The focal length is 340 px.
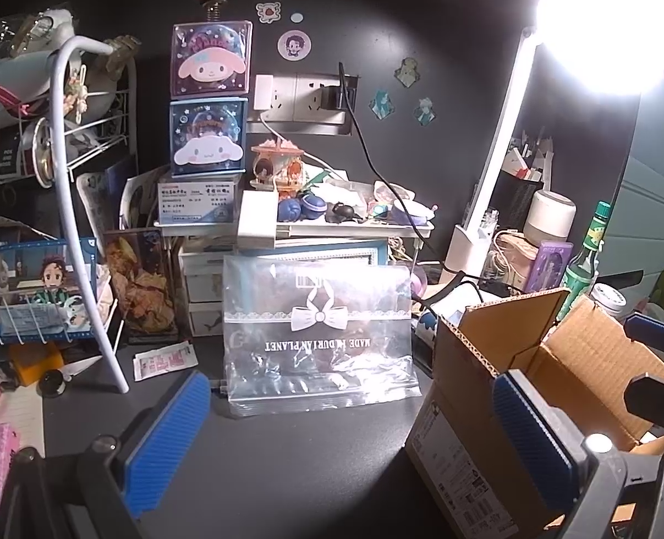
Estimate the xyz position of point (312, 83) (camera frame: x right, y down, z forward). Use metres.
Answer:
(-0.033, -0.289, 0.470)

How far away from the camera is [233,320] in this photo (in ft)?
1.133

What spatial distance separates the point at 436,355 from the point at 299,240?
219mm

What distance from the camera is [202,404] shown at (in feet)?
0.336

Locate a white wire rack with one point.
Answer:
[66, 210]

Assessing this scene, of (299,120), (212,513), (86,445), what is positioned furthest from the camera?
(299,120)

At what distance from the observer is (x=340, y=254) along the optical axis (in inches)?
15.99

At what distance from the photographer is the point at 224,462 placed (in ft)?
0.901

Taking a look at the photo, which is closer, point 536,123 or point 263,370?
point 263,370

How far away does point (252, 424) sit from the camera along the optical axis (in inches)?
12.56

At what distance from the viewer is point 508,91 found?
35.8 centimetres

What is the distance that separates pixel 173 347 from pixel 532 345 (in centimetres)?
42.0

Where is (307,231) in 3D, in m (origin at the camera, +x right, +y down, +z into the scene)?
(-0.029, -0.043, 0.386)

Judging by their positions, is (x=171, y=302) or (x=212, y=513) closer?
(x=212, y=513)

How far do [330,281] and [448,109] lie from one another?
15.29 inches

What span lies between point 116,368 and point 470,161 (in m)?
0.651

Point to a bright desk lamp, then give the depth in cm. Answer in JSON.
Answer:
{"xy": [497, 160], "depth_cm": 41.5}

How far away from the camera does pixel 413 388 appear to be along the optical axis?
0.377m

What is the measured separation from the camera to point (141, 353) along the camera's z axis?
379 mm
